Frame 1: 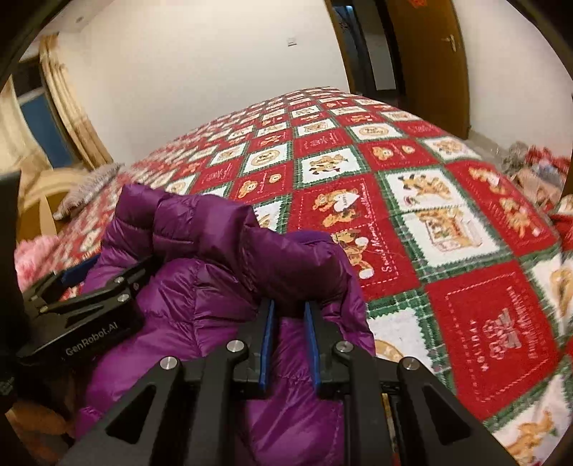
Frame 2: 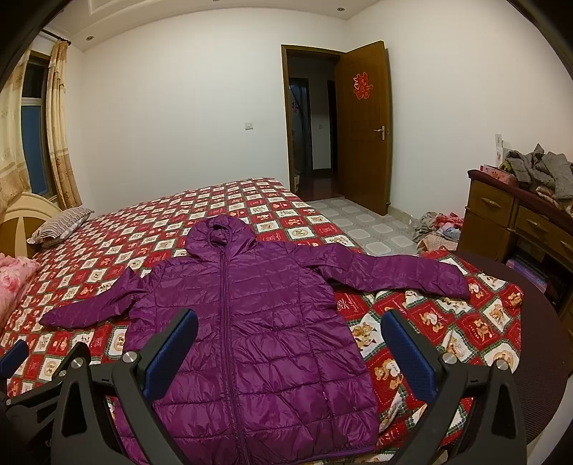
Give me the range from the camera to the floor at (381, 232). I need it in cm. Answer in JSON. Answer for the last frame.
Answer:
{"estimate_cm": 207}
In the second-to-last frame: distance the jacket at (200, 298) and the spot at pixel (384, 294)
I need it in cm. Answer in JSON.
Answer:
{"estimate_cm": 12}
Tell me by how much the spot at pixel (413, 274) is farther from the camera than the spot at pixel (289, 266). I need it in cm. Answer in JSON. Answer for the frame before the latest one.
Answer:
{"estimate_cm": 3}
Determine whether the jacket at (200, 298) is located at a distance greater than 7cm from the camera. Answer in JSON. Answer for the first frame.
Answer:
{"estimate": true}
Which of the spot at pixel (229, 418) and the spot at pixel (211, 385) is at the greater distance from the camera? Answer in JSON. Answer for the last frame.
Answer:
{"estimate": "spot at pixel (211, 385)"}
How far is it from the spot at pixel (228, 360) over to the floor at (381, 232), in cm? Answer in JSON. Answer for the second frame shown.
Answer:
{"estimate_cm": 206}
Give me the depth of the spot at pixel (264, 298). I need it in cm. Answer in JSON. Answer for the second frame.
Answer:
{"estimate_cm": 45}
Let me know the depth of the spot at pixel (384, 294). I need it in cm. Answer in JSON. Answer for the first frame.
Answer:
{"estimate_cm": 14}
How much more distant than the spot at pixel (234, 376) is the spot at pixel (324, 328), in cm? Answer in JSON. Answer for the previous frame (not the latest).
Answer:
{"estimate_cm": 3}
